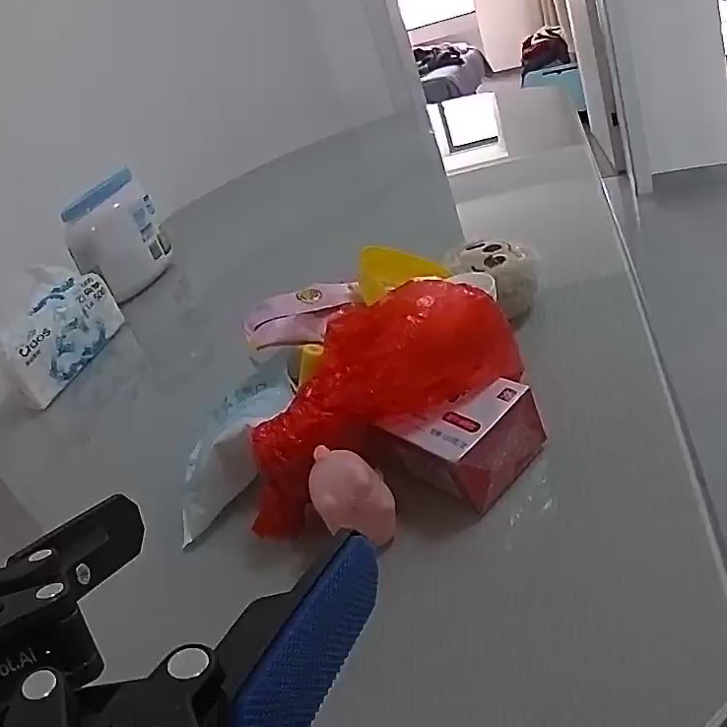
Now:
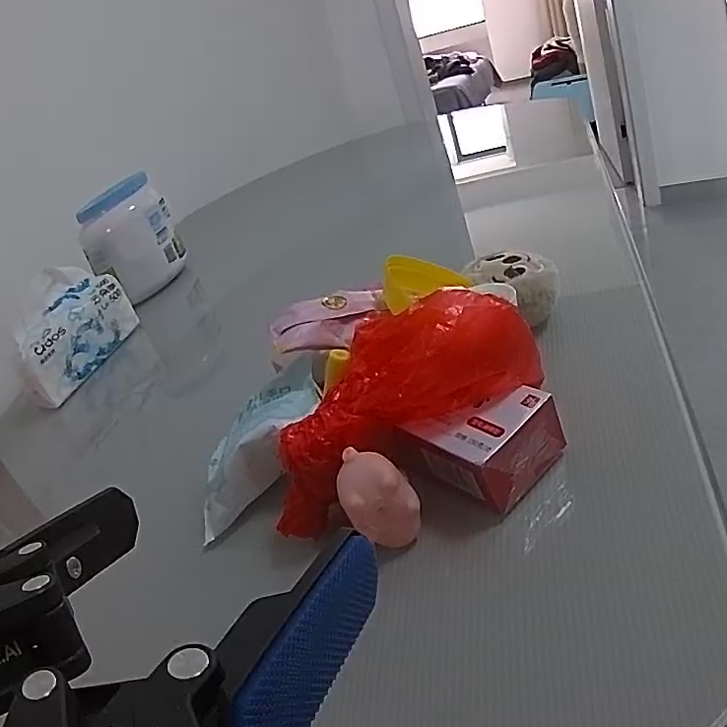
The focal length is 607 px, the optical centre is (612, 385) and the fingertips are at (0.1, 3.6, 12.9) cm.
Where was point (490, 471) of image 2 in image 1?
[465, 468]
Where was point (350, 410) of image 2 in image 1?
[322, 406]
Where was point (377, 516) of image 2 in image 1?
[350, 515]
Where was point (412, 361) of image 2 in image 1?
[383, 354]
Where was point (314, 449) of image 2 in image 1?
[286, 448]
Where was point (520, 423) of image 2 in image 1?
[497, 417]
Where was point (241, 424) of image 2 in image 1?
[217, 422]
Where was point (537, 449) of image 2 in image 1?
[515, 444]
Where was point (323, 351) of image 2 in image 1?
[298, 346]
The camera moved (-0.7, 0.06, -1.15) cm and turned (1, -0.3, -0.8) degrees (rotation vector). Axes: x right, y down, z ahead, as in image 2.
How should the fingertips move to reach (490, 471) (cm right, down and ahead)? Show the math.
Same point in image 1: (465, 468)
Lens distortion: small
Corrected for the turn = (465, 468) rotated by (-1, 0.3, 0.8) degrees = (467, 477)
Disparity in x = 467 - 490 = -23 px
Pixels from centre = 467 - 612 = -145 px
Depth = (focal length × move right - pixels from centre × move ahead) / disparity = (607 × (-0.7) - (-145) × (-1.15)) / (-23) = (-424.9 - 166.75) / (-23) = -591.65 / (-23) = 25.7 cm
Right of the camera = (x - centre x) × depth / focal length = (490 - 612) × 25.7 / 607 = -5.2 cm
Down from the camera = (y - centre y) × depth / focal length = (471 - 385) × 25.7 / 607 = 3.6 cm
Offset = (right, down, depth) - fingertips = (-5.2, 3.6, 25.7) - (0.1, 3.6, 12.9) = (-5.3, 0.0, 12.8) cm
Would the fingertips close on that exact spot? no
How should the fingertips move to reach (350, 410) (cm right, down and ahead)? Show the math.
Same point in image 1: (322, 406)
Lens distortion: too large to triangulate
Estimated depth ≈ 26.3 cm
Right of the camera ≈ -12.2 cm
Down from the camera ≈ 1.2 cm
Offset = (right, down, depth) - fingertips = (-12.2, 1.2, 26.3) - (0.1, 3.6, 12.9) = (-12.3, -2.4, 13.4) cm
Would the fingertips close on that exact spot? no
